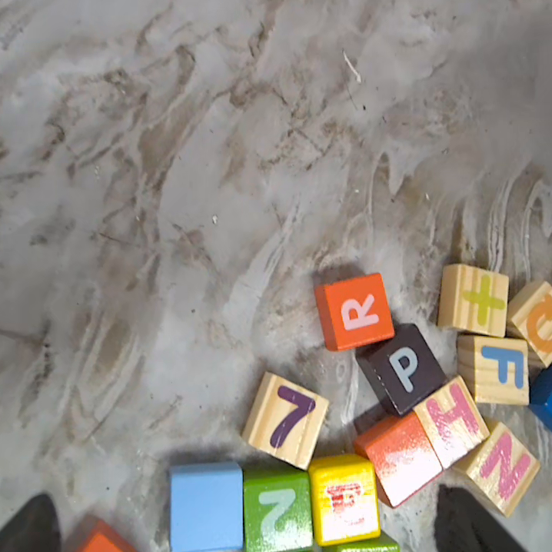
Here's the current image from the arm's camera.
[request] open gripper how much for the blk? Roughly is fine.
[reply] About 3 cm.
